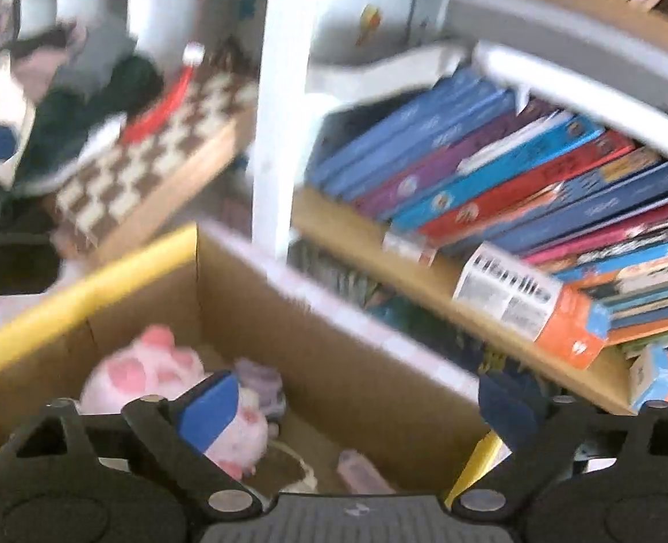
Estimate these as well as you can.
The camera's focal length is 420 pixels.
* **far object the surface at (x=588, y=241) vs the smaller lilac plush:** surface at (x=588, y=241)
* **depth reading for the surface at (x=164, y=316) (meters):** 0.298
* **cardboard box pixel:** (x=336, y=351)
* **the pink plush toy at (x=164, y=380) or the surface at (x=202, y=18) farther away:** surface at (x=202, y=18)
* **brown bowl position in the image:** brown bowl not found
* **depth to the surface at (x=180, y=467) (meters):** 0.063
